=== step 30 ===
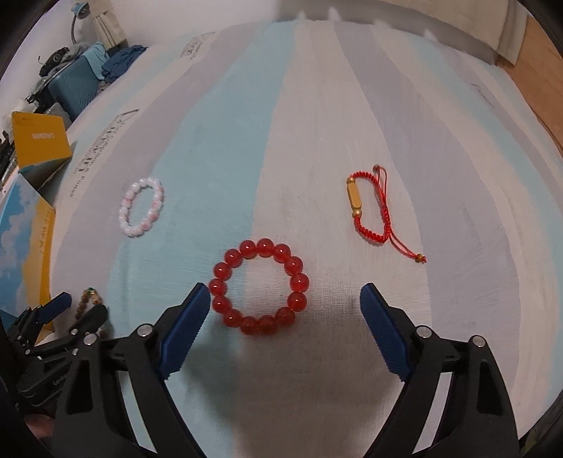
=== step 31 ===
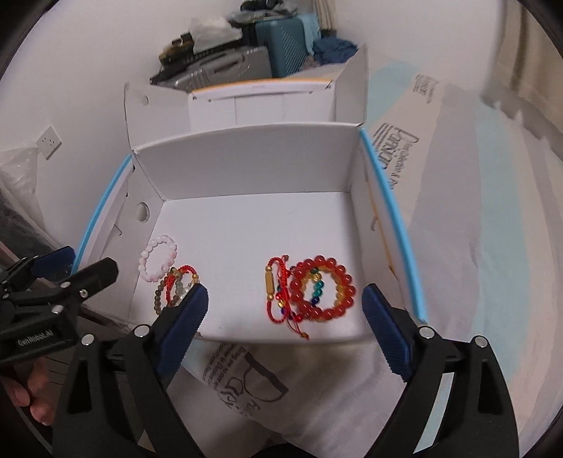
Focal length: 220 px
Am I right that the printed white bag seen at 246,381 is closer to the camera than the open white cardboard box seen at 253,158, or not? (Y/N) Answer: Y
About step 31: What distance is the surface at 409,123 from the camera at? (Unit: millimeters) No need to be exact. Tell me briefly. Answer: About 470 millimetres from the camera.
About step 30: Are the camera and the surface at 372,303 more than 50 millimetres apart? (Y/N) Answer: Y
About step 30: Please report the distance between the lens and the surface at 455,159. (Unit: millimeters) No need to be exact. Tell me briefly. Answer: About 219 millimetres from the camera.
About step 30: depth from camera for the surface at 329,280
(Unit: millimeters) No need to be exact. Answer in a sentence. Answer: I'd estimate 157 millimetres.
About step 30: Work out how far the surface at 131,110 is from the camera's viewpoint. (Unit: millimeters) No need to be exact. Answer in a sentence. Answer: The camera is 358 millimetres from the surface at 131,110.
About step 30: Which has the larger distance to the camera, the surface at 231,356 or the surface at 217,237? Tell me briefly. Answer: Farther: the surface at 217,237
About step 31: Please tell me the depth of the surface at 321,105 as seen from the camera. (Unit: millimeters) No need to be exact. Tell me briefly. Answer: Maybe 422 millimetres.
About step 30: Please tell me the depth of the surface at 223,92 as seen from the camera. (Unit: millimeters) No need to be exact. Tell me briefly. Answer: Looks like 327 millimetres.
